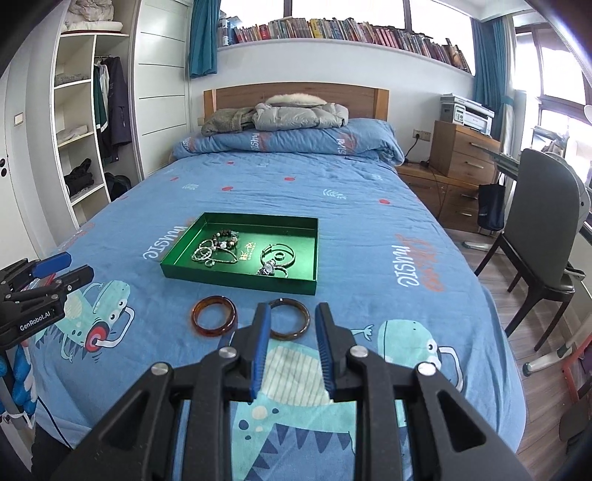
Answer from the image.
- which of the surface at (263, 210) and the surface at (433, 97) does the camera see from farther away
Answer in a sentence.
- Seen from the camera, of the surface at (263, 210) and the surface at (433, 97) the further one is the surface at (433, 97).
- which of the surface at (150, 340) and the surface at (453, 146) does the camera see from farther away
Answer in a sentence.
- Seen from the camera, of the surface at (150, 340) and the surface at (453, 146) the further one is the surface at (453, 146).
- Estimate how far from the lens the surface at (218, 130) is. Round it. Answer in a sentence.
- From the lens, the surface at (218, 130) is about 1.3 m away.
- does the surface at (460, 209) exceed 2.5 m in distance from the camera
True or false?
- False
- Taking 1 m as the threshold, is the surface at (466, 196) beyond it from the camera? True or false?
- True
